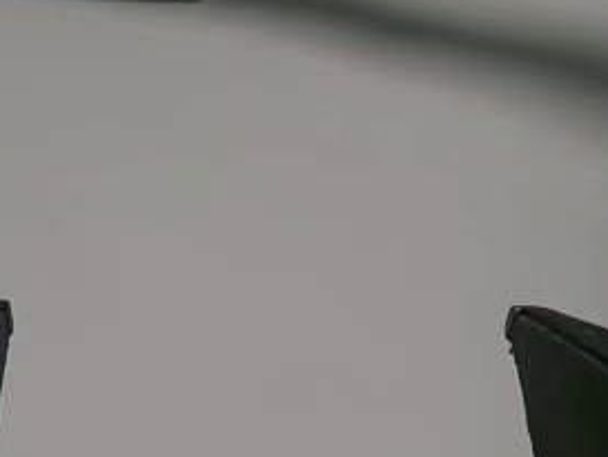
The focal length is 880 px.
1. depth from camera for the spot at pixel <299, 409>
approximately 247mm
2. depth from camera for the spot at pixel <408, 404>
approximately 252mm
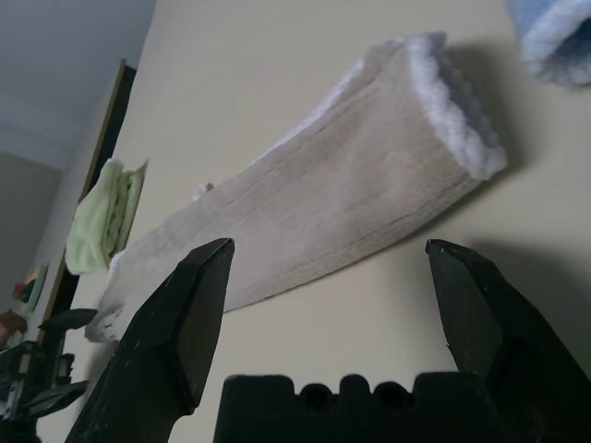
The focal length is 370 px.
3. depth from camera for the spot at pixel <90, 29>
approximately 1330mm
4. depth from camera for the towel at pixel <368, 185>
approximately 176mm
